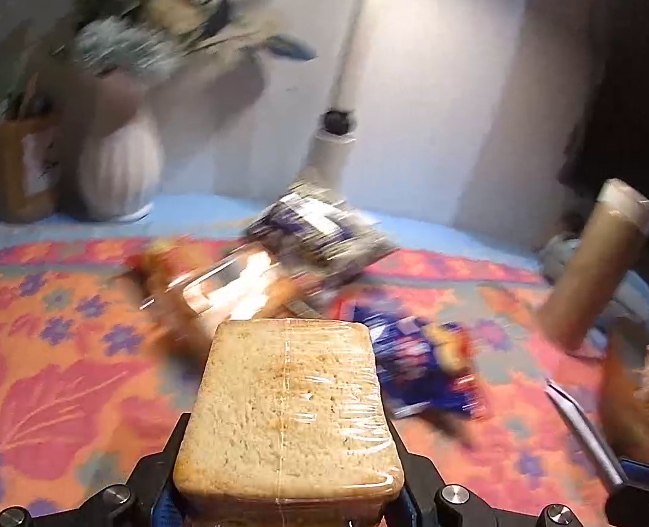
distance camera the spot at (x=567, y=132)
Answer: The spot at (x=567, y=132) sits about 54.0cm away.
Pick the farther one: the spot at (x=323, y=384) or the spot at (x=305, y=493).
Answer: The spot at (x=323, y=384) sits farther back.
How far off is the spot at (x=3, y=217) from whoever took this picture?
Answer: Close to 30.8cm.
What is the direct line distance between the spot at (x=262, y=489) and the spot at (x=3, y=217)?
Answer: It comes to 44.0cm.
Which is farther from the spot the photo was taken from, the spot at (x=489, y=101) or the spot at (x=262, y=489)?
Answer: The spot at (x=489, y=101) is farther.
